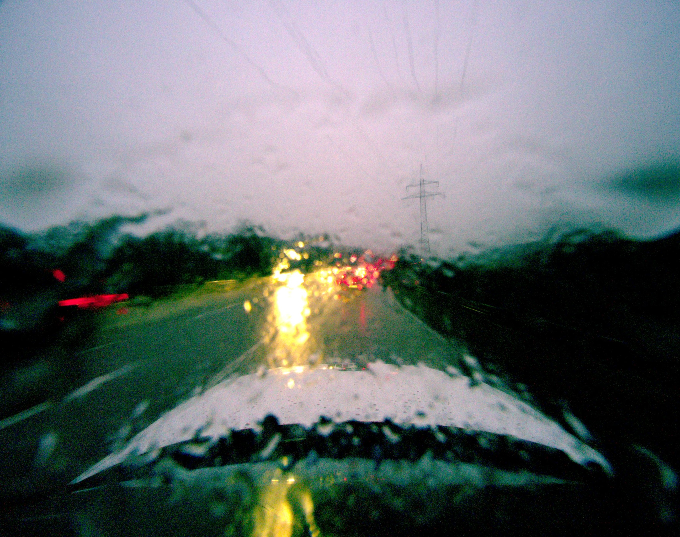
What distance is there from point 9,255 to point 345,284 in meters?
34.9

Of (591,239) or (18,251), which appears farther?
(18,251)

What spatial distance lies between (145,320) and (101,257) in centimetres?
3235

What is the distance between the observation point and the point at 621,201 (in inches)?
351

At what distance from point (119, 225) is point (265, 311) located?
33.1 metres

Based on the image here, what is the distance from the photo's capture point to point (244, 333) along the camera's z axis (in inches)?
238

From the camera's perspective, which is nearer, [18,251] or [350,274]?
[350,274]

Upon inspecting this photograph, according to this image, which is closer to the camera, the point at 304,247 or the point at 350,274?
the point at 350,274

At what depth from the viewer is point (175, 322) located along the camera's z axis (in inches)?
300

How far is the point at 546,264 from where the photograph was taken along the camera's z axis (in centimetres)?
869

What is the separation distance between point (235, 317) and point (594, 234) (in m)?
10.9

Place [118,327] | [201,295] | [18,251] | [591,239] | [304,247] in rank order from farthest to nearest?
[304,247]
[18,251]
[201,295]
[591,239]
[118,327]

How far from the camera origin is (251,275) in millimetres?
24827

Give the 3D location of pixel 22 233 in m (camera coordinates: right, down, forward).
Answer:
(-31.59, -3.24, 24.97)

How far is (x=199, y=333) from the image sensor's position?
241 inches

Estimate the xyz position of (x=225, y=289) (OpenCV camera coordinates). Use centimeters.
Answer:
(-872, 164, 1864)

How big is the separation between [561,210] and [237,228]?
3691 centimetres

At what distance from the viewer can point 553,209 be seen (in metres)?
9.62

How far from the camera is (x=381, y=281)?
20.2 meters

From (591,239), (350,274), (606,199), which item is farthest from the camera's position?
(350,274)

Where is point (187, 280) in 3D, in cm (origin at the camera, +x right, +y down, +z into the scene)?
(-985, 86, 1599)

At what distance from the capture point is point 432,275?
21984 mm

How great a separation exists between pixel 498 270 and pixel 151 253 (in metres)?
35.9
